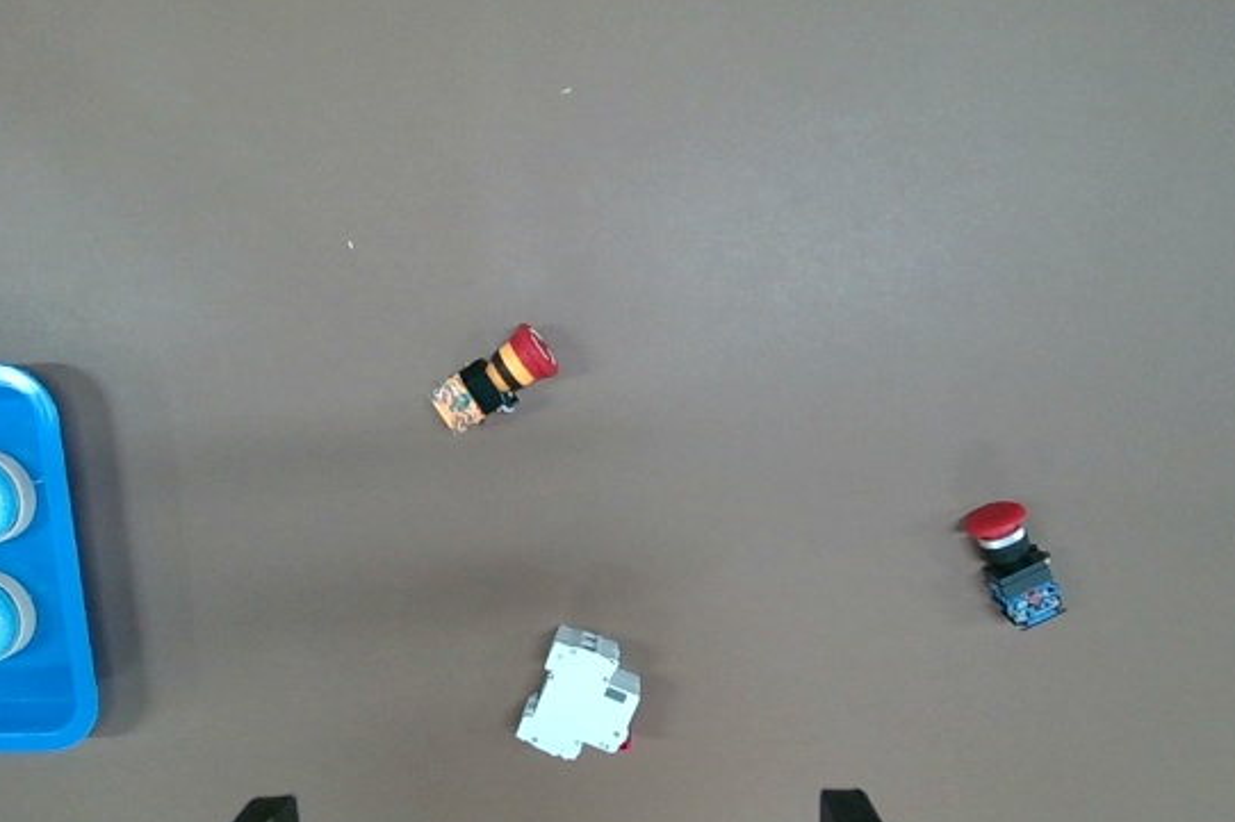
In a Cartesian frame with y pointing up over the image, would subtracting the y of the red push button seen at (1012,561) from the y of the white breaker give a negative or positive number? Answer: negative
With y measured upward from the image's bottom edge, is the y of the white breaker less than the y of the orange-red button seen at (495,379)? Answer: yes
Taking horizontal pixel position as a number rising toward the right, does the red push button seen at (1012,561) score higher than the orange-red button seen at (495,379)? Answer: yes
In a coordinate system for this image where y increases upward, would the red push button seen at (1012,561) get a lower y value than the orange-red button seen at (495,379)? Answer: yes
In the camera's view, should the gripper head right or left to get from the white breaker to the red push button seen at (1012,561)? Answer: right
